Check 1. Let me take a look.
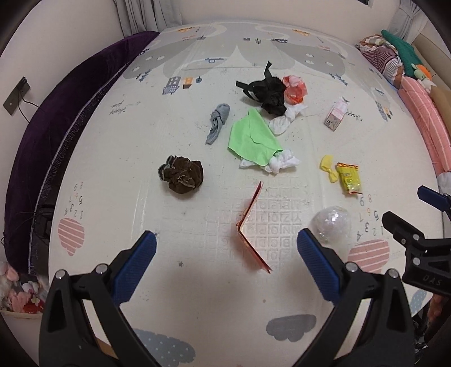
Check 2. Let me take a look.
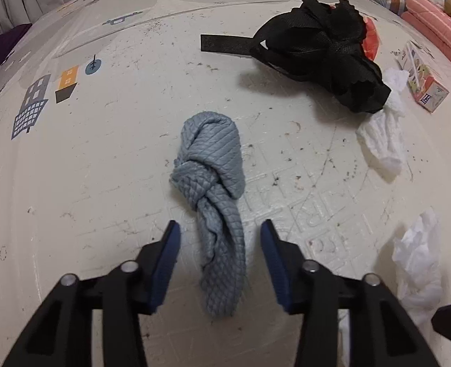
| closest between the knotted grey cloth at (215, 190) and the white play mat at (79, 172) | knotted grey cloth |
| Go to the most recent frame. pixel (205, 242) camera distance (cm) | 10.4 |
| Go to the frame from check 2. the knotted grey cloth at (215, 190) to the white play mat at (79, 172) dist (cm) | 10.7 |
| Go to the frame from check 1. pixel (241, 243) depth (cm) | 30.8 |
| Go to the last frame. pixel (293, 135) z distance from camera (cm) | 15.2 |
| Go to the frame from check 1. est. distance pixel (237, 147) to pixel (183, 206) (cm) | 17.1 |
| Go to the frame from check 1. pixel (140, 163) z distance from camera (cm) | 38.3 |
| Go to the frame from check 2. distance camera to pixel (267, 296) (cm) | 10.8 |
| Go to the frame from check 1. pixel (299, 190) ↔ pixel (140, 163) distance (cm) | 36.9 |
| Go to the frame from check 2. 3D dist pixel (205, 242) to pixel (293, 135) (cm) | 10.1 |
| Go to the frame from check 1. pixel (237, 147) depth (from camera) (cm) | 37.7 |
